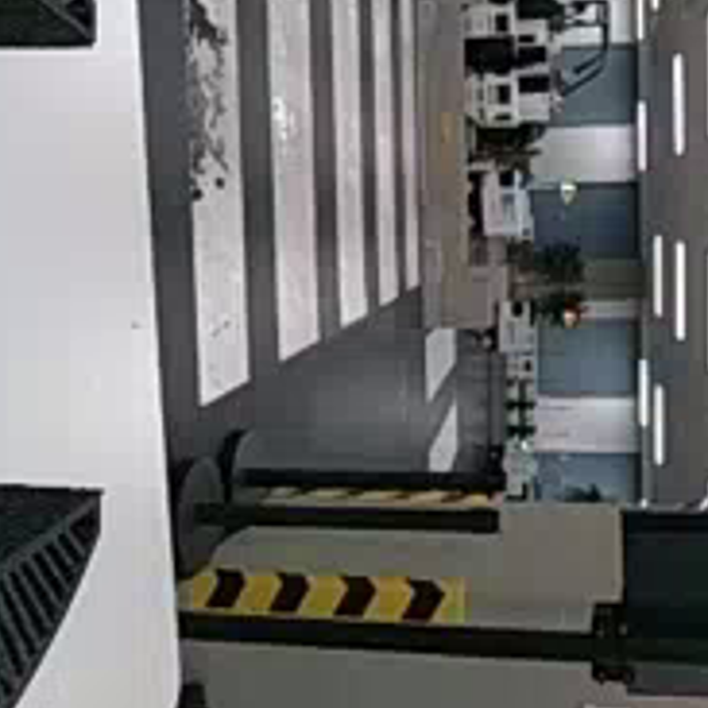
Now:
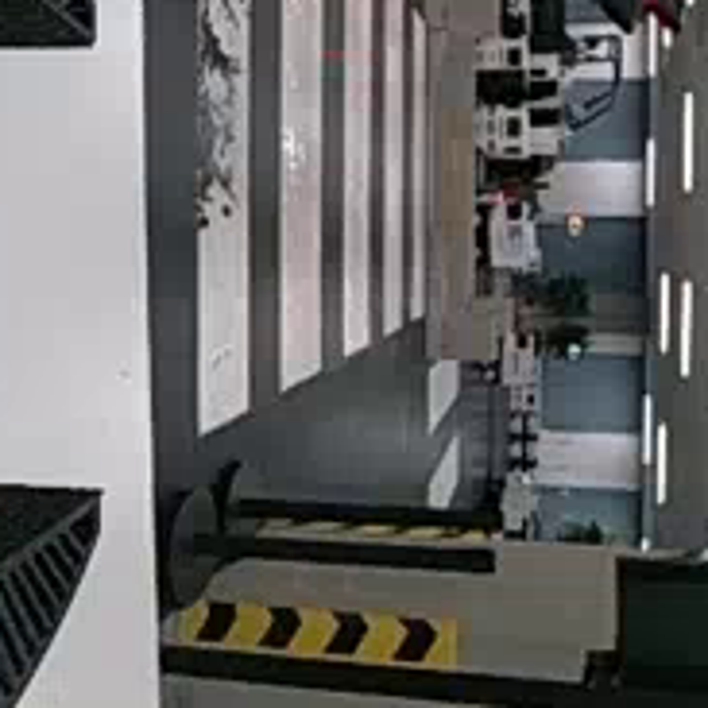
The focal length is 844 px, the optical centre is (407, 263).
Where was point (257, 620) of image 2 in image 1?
[266, 586]
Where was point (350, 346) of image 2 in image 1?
[347, 316]
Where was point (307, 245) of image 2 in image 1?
[301, 216]
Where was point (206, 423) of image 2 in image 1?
[208, 393]
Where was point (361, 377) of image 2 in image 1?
[360, 346]
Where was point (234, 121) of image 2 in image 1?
[224, 93]
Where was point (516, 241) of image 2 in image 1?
[509, 209]
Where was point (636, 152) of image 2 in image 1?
[626, 117]
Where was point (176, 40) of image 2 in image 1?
[162, 9]
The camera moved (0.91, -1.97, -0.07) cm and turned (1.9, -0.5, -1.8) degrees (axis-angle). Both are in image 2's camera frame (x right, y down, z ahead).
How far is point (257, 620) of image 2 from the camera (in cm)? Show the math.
In image 1: (266, 586)
Lens distortion: small
Without the rotation = (266, 586) rotated by (-1.9, 0.5, 1.8) degrees = (261, 613)
Disparity in y = 613 - 620 = -7 px, too small to triangulate
Estimated depth ≈ 233.3 cm
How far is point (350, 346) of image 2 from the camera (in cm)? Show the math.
In image 1: (347, 316)
Lens distortion: small
Without the rotation = (347, 316) rotated by (-1.9, 0.5, 1.8) degrees = (352, 342)
Disparity in y = 342 - 346 = -4 px, too small to triangulate
Estimated depth ≈ 426.4 cm
